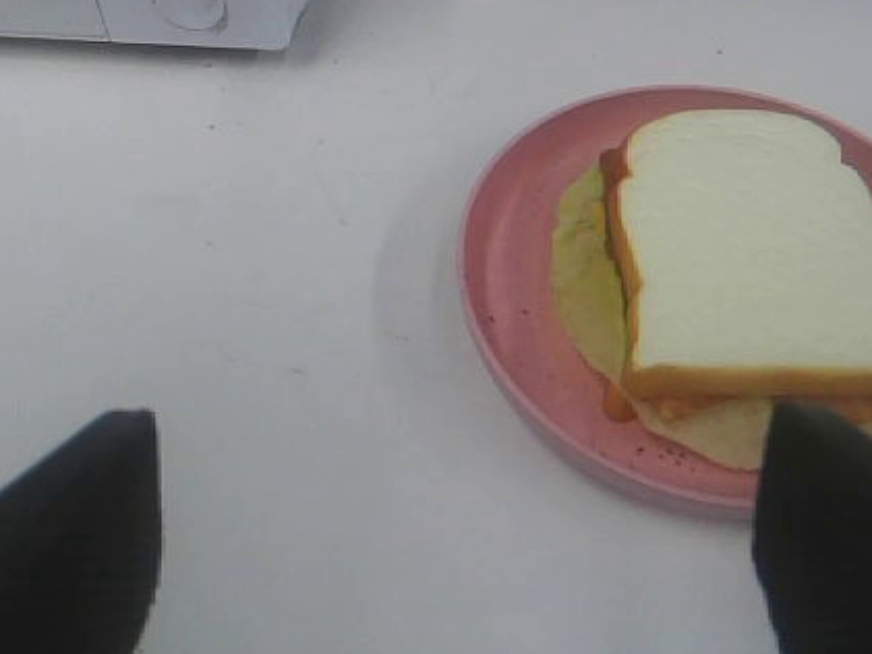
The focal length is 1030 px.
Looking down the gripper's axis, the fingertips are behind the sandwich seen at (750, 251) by 25.3cm.
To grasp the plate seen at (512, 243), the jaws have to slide right.
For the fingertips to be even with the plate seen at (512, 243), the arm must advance 30.9cm.
